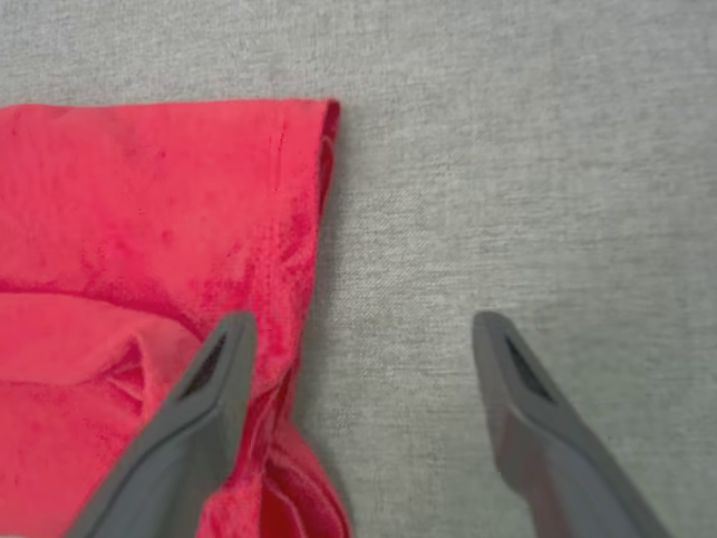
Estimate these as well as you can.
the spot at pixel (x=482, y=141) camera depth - 6 inches
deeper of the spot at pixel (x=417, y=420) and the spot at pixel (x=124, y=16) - the spot at pixel (x=124, y=16)
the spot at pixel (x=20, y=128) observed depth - 7 inches
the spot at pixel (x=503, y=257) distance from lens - 6 inches
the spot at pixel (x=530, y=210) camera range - 6 inches
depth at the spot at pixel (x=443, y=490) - 6 inches
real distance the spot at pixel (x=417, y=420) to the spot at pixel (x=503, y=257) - 2 inches
